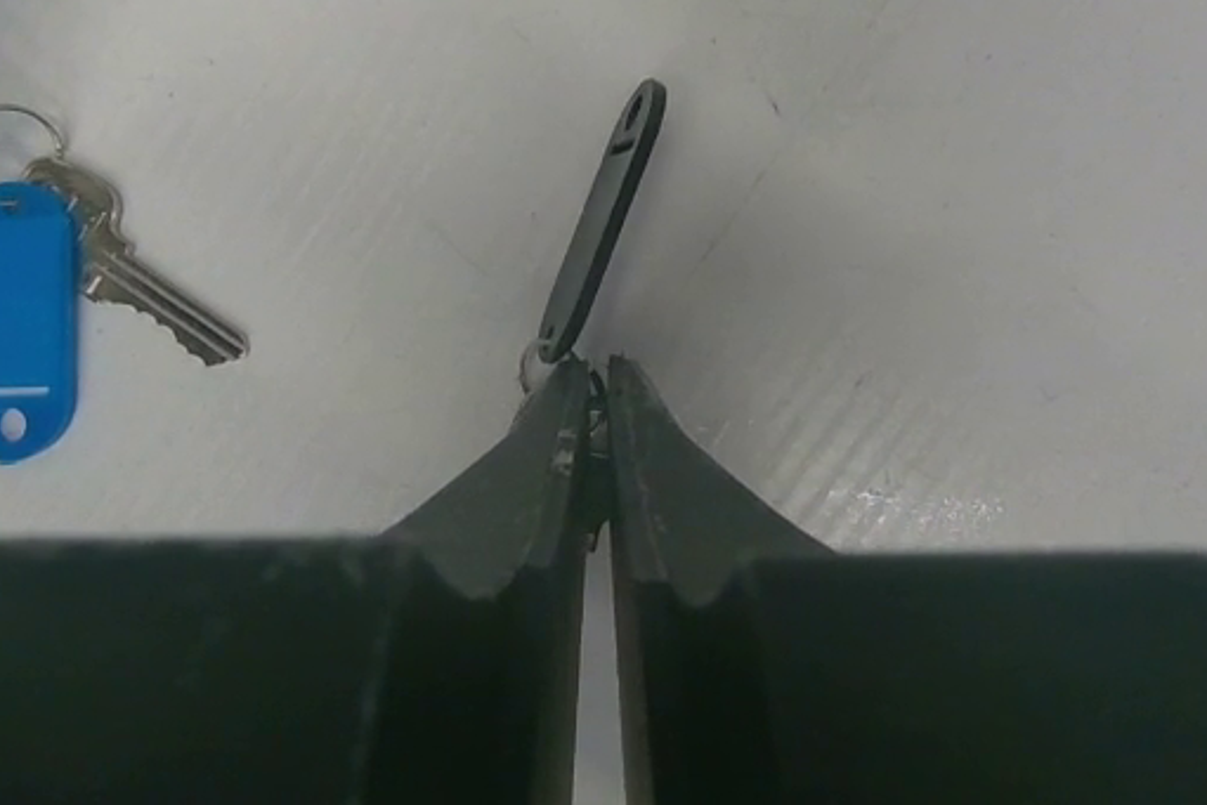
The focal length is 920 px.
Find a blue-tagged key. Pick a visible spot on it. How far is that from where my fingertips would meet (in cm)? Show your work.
Where the fingertips would meet: pixel (596, 383), depth ≈ 14.9 cm
Blue-tagged key: pixel (17, 260), depth ≈ 16.1 cm
Forward = object depth - fingertip depth = 16.1 - 14.9 = 1.2 cm
Right of the fingertips ≈ -10.2 cm
Down from the fingertips ≈ -2.0 cm
Distance = sqrt(forward^2 + right^2 + down^2) = sqrt(1.2^2 + (-10.2)^2 + (-2.0)^2) = 10.5 cm
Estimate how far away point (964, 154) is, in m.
0.158
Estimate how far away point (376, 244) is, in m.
0.162
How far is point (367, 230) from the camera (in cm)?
16.2
